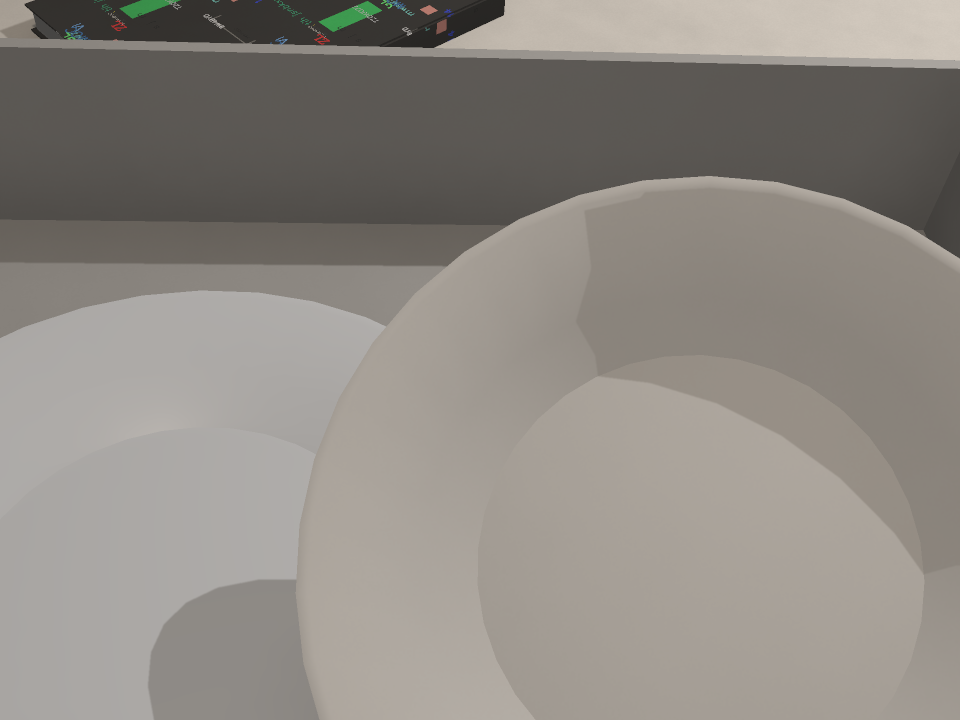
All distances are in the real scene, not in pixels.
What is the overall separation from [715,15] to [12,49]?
12.71 inches

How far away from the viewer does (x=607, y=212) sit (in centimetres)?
28.4

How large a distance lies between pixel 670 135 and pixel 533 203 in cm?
5.5

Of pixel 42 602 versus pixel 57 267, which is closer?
pixel 42 602

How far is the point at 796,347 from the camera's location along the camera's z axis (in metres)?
0.28

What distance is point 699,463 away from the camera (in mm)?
280

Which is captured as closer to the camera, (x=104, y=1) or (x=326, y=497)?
(x=326, y=497)

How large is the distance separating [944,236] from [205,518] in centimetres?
28.3

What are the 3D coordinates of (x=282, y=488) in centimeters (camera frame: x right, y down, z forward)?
(-5.8, 3.8, 33.3)

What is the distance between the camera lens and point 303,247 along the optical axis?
40.9 centimetres

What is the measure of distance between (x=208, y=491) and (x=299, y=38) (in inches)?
9.06

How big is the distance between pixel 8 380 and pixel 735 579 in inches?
8.65

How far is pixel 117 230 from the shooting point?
0.41 metres

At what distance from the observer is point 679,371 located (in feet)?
0.94

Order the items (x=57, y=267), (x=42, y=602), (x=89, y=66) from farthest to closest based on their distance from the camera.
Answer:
(x=57, y=267)
(x=89, y=66)
(x=42, y=602)

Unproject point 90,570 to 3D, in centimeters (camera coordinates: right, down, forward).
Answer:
(-10.7, 5.8, 31.1)

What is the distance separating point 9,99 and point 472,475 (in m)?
0.21

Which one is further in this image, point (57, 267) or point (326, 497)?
point (57, 267)

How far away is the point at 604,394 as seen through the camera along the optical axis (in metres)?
0.29

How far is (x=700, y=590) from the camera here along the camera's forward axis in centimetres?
27.1

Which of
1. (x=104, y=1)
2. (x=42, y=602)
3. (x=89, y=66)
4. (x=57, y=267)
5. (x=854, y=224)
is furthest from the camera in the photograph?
(x=104, y=1)

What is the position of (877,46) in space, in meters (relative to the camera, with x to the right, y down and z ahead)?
(0.186, -0.146, 0.528)

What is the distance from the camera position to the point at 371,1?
1.650ft
